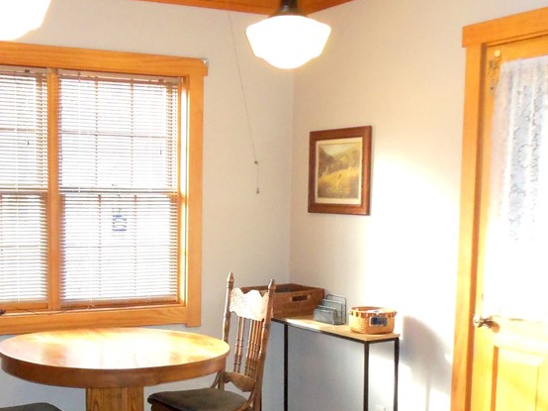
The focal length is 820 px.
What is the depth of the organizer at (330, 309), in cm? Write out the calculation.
Edge pixels: (313, 311), (347, 311)
Physical span ≈ 18.5 cm
Apparent span = 347 - 313 = 34 px
Distance from the camera = focal length * physical span / apparent span = 820 * 18.5 / 34 = 446.2 cm
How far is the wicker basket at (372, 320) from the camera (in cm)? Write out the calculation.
Edge pixels: (347, 320), (394, 322)
Physical span ≈ 24.0 cm
Apparent span = sqrt((394 - 347)^2 + (322 - 320)^2) = 47 px
Distance from the camera = focal length * physical span / apparent span = 820 * 24.0 / 47 = 418.7 cm
